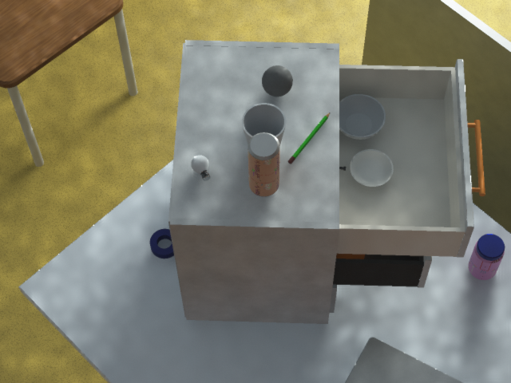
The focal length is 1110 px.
If I drew a straight line from the bowl seen at (371, 167) to point (488, 199), how long would it be?
[A] 0.91 m [B] 0.56 m

A

which is nearer, the bowl seen at (371, 167) or point (488, 199)
[A] the bowl seen at (371, 167) [B] point (488, 199)

A

how far is it point (271, 305) to the ball seen at (277, 80)
[A] 1.73 m [B] 0.91 m [C] 0.48 m

C

how far away is the ball seen at (277, 80) from the camera in this shot
[A] 3.41 m [B] 5.85 m [C] 1.99 m [D] 10.03 m

C

Report the depth value at the pencil seen at (308, 139).
[A] 1.25 m [B] 1.98 m [C] 3.15 m [D] 5.01 m

B

Point (263, 49) from the pencil seen at (308, 139), distance?
[A] 0.36 m [B] 0.13 m [C] 0.22 m

C

What depth does the camera see point (354, 61) at?
[A] 5.94 m [B] 3.60 m

B

